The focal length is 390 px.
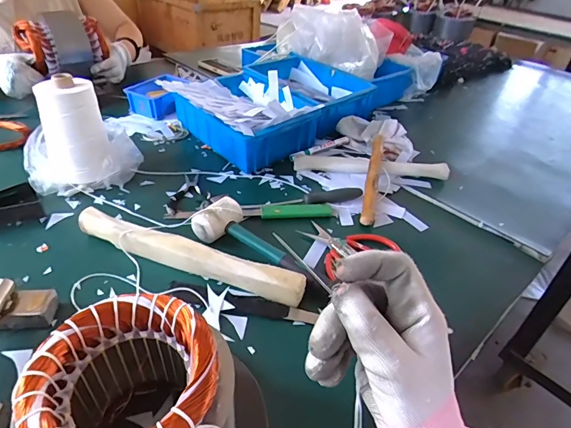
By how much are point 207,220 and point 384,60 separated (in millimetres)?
696

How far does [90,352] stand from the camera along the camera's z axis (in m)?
0.31

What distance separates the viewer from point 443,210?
0.67 m

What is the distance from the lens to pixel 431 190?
2.363ft

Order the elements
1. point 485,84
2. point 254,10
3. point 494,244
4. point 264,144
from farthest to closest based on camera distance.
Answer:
point 254,10
point 485,84
point 264,144
point 494,244

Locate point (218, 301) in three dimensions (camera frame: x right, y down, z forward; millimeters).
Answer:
(-84, 110, 486)

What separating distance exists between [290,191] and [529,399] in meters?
1.03

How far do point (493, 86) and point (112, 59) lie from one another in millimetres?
1158

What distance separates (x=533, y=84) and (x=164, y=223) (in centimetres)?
174.6

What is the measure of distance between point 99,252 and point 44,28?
0.58 meters

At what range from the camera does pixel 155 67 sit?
1171mm

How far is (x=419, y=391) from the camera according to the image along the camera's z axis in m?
0.22

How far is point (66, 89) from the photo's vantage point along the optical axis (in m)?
0.59

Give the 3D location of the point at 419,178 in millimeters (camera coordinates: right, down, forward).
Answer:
(258, -69, 746)

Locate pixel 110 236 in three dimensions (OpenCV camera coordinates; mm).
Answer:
(-241, 31, 533)

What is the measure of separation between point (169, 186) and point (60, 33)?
0.47 m

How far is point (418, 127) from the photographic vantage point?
107.2cm

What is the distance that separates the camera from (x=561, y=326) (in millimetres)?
1330

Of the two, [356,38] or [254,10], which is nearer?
[356,38]

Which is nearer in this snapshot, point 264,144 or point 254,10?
point 264,144

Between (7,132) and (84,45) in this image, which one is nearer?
(7,132)

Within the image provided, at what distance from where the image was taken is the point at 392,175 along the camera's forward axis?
75.6 centimetres

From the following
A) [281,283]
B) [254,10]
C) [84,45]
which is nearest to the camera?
[281,283]
